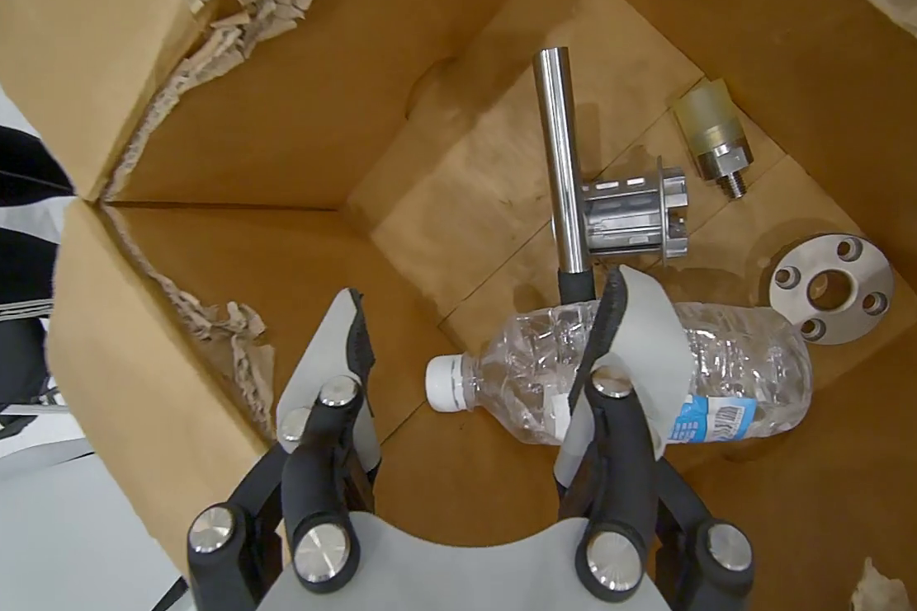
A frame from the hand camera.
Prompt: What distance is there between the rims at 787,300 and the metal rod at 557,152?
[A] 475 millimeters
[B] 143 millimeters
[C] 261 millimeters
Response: [B] 143 millimeters

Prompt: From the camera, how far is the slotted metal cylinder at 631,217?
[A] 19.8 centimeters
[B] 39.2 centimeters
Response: [A] 19.8 centimeters

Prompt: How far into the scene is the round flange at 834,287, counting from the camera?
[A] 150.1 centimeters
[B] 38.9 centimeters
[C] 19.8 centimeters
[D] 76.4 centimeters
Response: [C] 19.8 centimeters

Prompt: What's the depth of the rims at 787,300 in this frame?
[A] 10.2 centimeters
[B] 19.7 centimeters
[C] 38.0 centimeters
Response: [B] 19.7 centimeters

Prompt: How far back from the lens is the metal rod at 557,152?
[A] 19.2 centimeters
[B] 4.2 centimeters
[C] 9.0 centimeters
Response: [A] 19.2 centimeters

